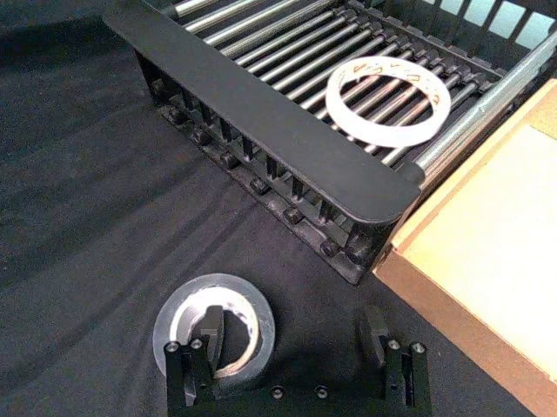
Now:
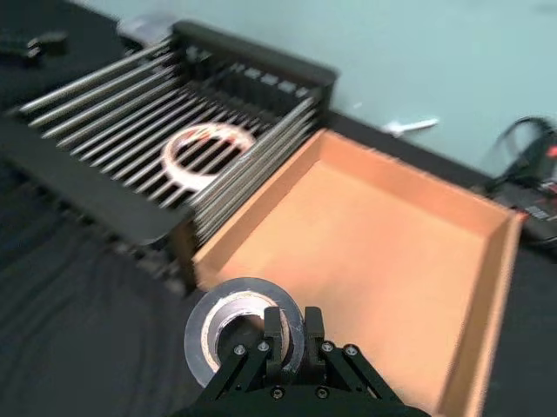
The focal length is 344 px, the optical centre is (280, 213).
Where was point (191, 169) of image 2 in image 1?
[359, 113]
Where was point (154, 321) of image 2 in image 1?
[316, 309]
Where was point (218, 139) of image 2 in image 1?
[391, 78]
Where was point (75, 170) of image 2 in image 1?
[256, 95]
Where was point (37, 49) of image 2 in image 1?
out of view
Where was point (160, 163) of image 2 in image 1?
[322, 100]
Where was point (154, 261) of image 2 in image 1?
[322, 230]
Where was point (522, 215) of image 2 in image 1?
out of view
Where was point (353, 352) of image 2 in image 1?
on the gripper
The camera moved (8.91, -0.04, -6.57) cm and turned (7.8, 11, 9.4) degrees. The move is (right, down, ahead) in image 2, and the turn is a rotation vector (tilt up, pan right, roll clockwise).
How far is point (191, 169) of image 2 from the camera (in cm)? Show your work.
Match in image 1: (359, 113)
Lens distortion: small
With the camera's turn undone = (359, 113) rotated by (-7.8, -11, -9.4) degrees = (278, 158)
Parallax in x = 278 - 191 = 87 px
Pixels from centre = 278 - 280 = -2 px
Depth = (focal length · move right - pixels from centre · move ahead) / parallax = (344 · 8.91 - (-2) · (-6.57)) / 87 = (3065.04 - 13.14) / 87 = 3051.9 / 87 = 35.1 cm
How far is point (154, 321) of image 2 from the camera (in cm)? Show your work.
Match in image 1: (316, 309)
Lens distortion: small
With the camera's turn undone = (316, 309) rotated by (-7.8, -11, -9.4) degrees = (270, 359)
Parallax in x = 270 - 154 = 116 px
Pixels from centre = 270 - 280 = -10 px
Depth = (focal length · move right - pixels from centre · move ahead) / parallax = (344 · 8.91 - (-10) · (-6.57)) / 116 = (3065.04 - 65.7) / 116 = 2999.34 / 116 = 25.9 cm
